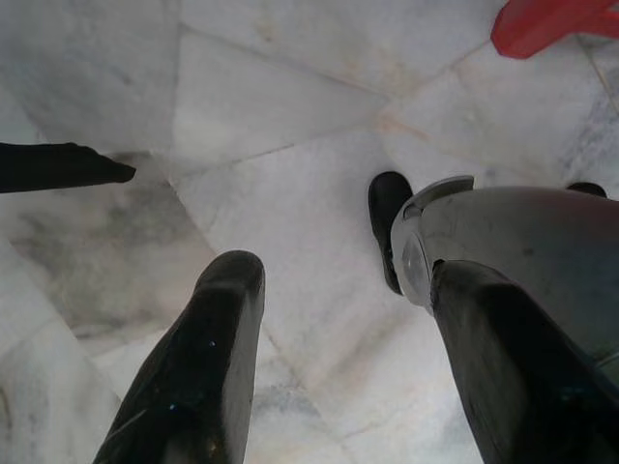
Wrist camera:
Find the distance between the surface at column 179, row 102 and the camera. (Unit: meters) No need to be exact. 0.64 meters.
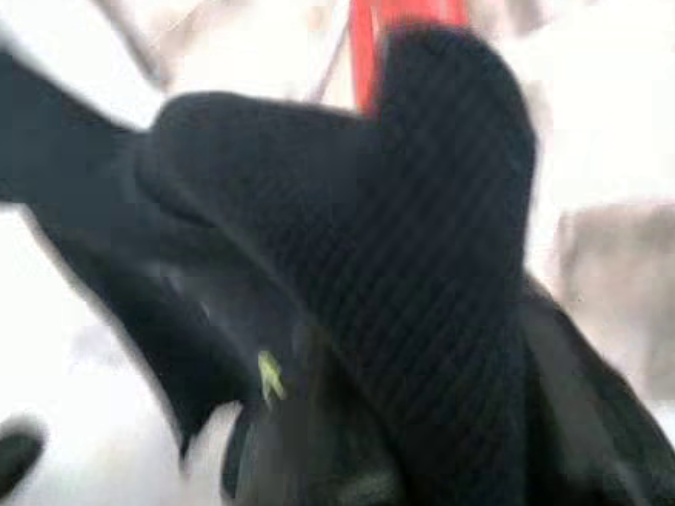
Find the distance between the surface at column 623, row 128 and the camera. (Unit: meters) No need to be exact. 1.00 meters.
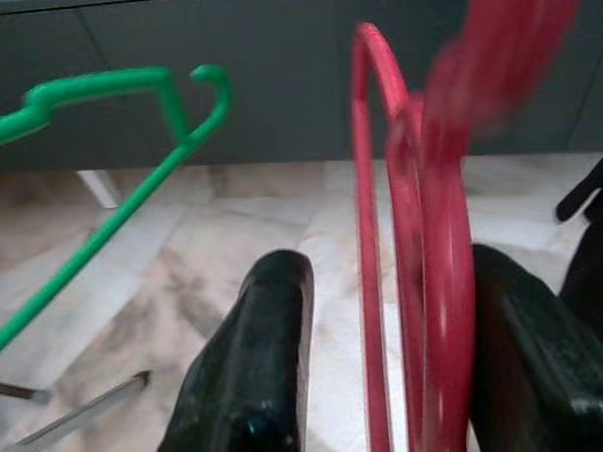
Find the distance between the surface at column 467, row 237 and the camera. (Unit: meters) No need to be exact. 0.07 meters.
